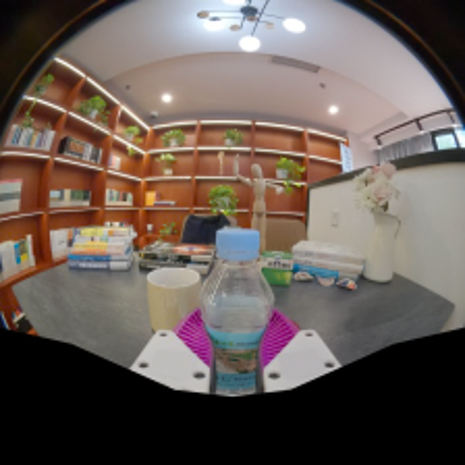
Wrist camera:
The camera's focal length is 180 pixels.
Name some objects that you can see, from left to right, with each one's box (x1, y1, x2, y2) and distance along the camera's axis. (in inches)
- wooden bookshelf: [0, 60, 340, 322], 91.5 in
- green potted plant: [122, 127, 143, 156], 73.1 in
- cream mug: [147, 268, 201, 332], 8.2 in
- green potted plant: [156, 154, 176, 176], 91.2 in
- green potted plant: [162, 129, 185, 147], 87.4 in
- green potted plant: [208, 185, 239, 216], 89.0 in
- green potted plant: [224, 129, 243, 147], 88.1 in
- wooden mannequin figure: [232, 156, 284, 253], 20.1 in
- green box: [259, 251, 293, 286], 17.0 in
- chair: [266, 218, 307, 251], 46.4 in
- white flower vase: [363, 212, 401, 282], 15.5 in

